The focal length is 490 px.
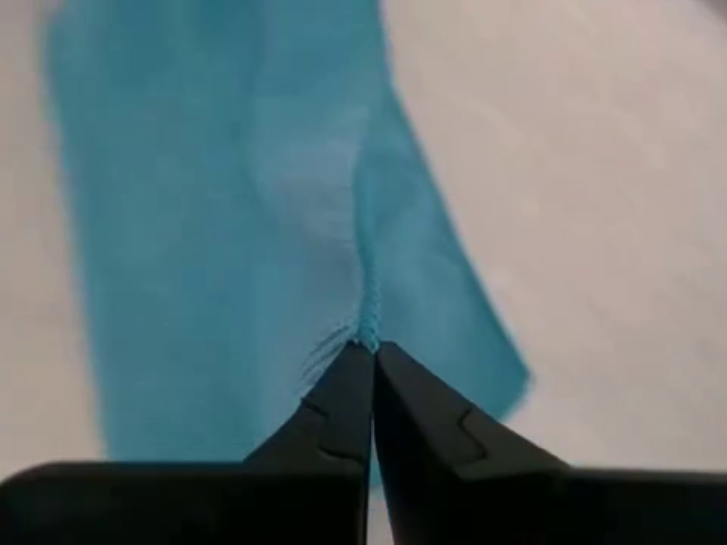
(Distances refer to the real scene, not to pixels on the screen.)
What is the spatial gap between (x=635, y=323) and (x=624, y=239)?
5.0 centimetres

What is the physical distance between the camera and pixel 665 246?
0.946ft

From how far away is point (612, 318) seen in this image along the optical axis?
27.2 centimetres

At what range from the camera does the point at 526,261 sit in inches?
11.15

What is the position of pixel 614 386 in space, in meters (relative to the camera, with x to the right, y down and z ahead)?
(0.127, 0.058, 0.258)

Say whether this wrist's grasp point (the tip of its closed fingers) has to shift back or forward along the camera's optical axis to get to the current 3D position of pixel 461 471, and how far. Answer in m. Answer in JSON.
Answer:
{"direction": "back", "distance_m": 0.052}

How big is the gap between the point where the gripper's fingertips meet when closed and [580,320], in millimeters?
198

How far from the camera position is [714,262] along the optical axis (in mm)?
284

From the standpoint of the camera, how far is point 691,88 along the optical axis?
1.055 ft

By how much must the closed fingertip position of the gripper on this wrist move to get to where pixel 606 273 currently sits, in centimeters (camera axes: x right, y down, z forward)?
(13.2, -1.9, 17.3)

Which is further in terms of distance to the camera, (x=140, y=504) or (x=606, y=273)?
(x=606, y=273)

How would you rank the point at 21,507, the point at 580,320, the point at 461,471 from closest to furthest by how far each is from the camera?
the point at 21,507
the point at 461,471
the point at 580,320

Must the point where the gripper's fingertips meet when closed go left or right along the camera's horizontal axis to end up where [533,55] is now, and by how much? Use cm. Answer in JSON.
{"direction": "right", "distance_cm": 9.9}

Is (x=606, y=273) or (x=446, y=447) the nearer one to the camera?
(x=446, y=447)

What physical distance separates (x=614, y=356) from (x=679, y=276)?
6.2 cm

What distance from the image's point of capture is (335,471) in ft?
0.118

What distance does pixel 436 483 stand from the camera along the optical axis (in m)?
0.064

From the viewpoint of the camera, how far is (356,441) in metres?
0.063

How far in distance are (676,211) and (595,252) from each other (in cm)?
5.6

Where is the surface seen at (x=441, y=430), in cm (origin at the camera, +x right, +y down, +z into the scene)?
(1.0, 2.1, 6.7)

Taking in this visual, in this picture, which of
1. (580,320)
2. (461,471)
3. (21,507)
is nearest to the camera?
(21,507)

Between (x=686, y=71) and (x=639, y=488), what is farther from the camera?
(x=686, y=71)

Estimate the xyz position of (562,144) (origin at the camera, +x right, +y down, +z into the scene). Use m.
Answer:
(0.118, -0.076, 0.301)

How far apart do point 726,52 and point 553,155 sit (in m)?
0.142

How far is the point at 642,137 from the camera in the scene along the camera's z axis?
1.019ft

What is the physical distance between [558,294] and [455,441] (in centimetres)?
23.3

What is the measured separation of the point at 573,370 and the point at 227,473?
0.259 m
